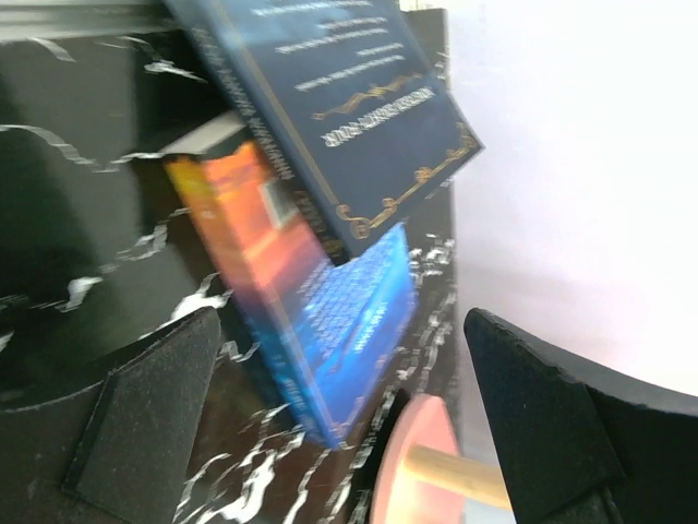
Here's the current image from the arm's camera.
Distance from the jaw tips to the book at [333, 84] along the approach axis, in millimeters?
About 107 mm, forward only.
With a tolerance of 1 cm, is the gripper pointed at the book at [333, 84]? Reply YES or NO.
NO
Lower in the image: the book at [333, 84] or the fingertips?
The fingertips are lower in the image.
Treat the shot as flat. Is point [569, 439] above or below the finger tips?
In the shot, point [569, 439] is below the finger tips.
